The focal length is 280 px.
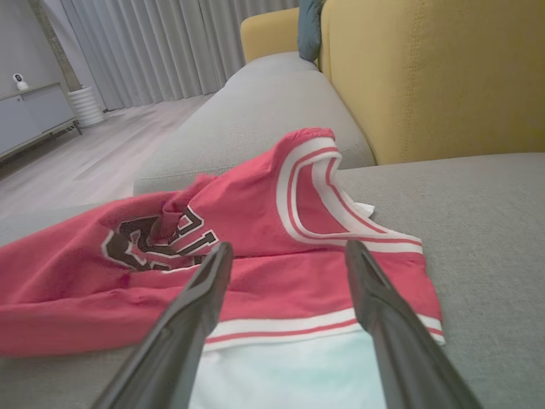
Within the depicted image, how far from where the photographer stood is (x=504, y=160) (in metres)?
0.38

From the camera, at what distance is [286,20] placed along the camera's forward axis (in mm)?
2456

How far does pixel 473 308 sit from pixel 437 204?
135 mm

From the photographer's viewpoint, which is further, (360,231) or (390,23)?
(390,23)

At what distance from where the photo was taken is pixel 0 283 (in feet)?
0.70

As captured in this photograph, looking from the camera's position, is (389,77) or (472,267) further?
(389,77)

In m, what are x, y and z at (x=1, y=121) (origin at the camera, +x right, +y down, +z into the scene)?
(-2.005, -0.618, 2.119)

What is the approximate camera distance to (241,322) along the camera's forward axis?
19.2 cm

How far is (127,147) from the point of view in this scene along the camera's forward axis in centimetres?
218.2

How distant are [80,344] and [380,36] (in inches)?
25.27

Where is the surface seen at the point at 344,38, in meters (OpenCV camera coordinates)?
(0.235, -0.537, 0.931)

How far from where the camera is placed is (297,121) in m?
0.72

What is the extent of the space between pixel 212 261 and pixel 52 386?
203mm

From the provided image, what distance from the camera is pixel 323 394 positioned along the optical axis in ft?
0.48

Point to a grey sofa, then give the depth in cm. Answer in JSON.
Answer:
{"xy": [517, 239], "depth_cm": 23.0}

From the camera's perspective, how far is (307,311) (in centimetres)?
19.2

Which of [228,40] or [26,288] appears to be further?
[228,40]

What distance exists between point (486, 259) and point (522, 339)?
0.07 meters
